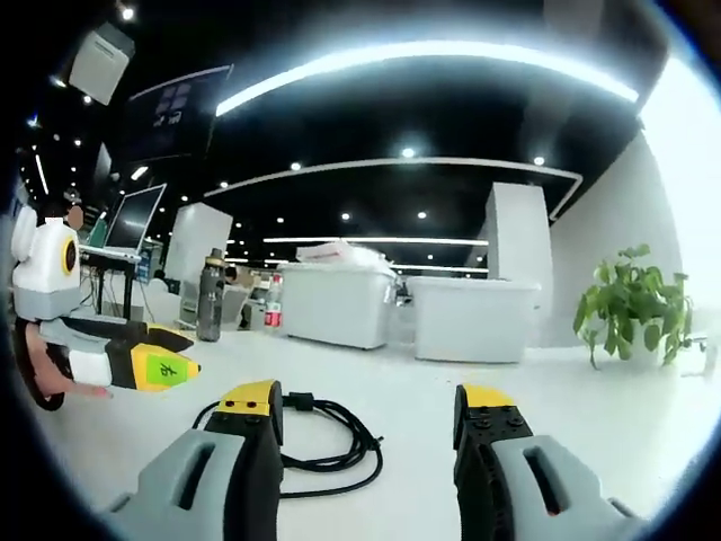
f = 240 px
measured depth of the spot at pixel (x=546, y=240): 2.41 metres
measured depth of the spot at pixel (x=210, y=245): 4.06 metres
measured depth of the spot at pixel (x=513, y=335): 0.58 metres
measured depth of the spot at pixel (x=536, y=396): 0.30 metres
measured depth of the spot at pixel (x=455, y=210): 4.08 metres
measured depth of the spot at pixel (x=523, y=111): 1.71 metres
